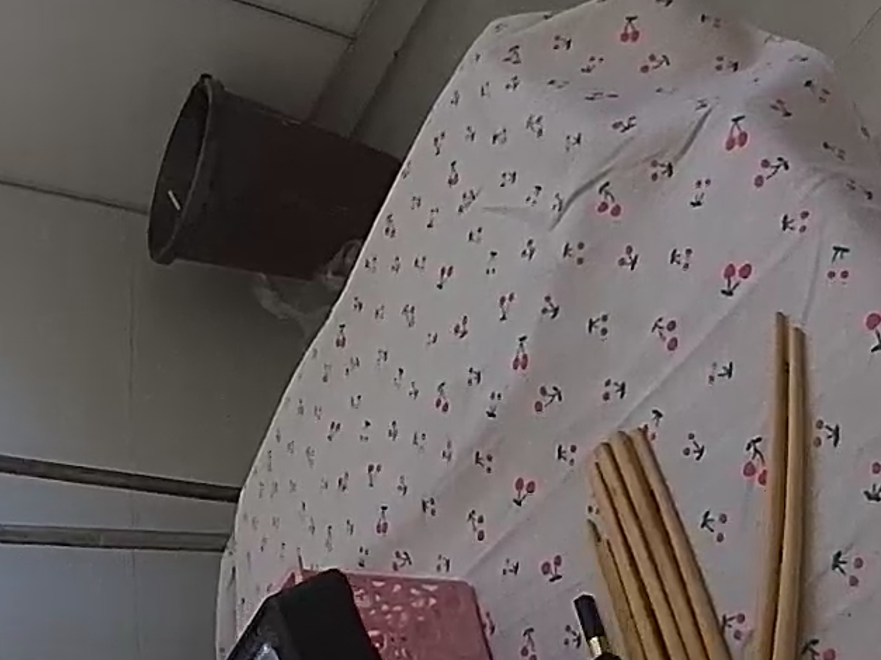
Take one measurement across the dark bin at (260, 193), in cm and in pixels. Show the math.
Real size ≈ 21.0 cm
Opposite edges: (233, 266), (298, 119)
Apparent size = √((298 - 233)² + (266 - 119)²) = 161 px
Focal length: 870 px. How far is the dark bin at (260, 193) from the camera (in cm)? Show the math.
Distance from the camera = focal length · real size / apparent size = 870 · 21.0 / 161 = 113.5 cm
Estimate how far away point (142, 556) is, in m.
0.956
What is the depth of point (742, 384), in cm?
30.8
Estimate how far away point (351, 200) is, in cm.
110.2
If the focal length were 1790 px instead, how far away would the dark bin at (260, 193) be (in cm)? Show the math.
Distance from the camera = focal length · real size / apparent size = 1790 · 21.0 / 161 = 233.5 cm
